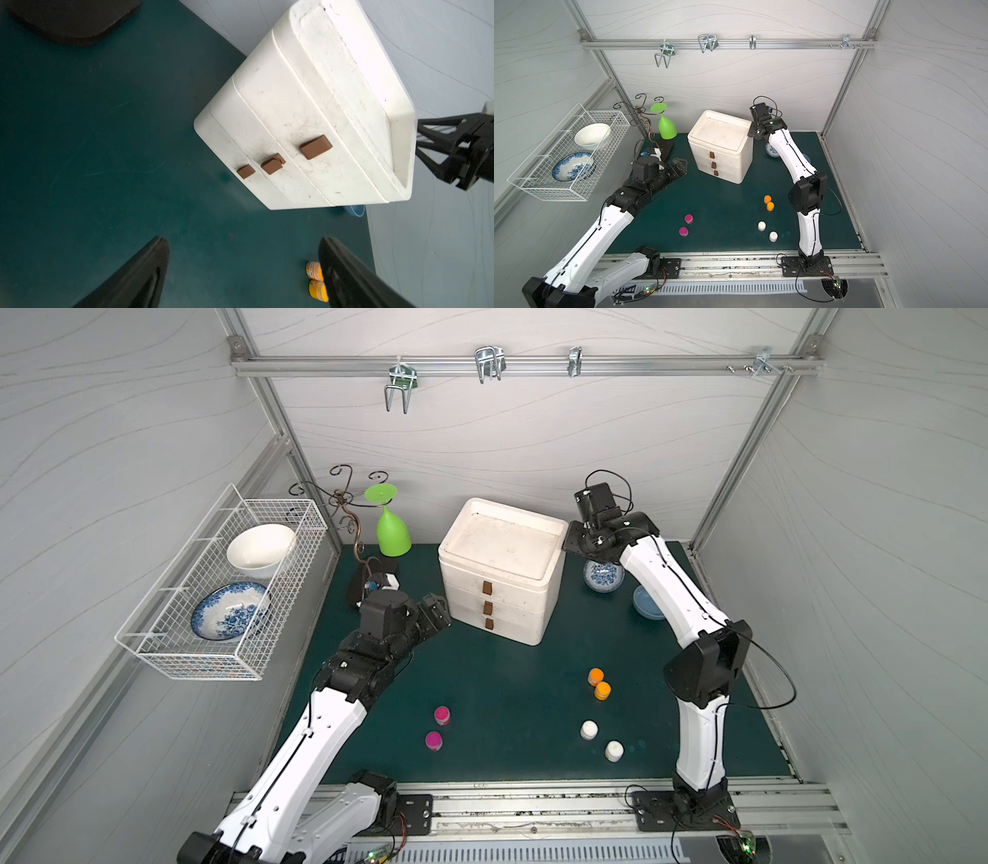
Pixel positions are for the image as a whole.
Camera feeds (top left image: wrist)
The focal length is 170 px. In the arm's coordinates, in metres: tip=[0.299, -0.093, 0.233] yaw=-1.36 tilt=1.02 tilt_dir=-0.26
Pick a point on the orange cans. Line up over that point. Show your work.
Orange cans: at (314, 269)
Where the gripper would land: (157, 234)
Offset right in the picture ≈ 0.341 m
Offset up in the picture ≈ -0.077 m
Picture right, in the arm's axes = (cos(yaw), sin(yaw)) = (cos(-1.36), sin(-1.36)) = (0.209, -0.978)
Picture up, in the arm's axes = (-sin(yaw), cos(yaw)) = (0.978, 0.209)
Move = offset right × picture right + offset up × picture up = 0.341 × (0.209, -0.978) + (-0.077) × (0.978, 0.209) = (-0.004, -0.350) m
Goal = tip + move = (0.299, -0.093) + (-0.004, -0.350) = (0.295, -0.443) m
Length of the move = √((-0.004)² + (-0.350)²) = 0.350 m
Lined up already (within 0.02 m)? 0.350 ≥ 0.02, so no
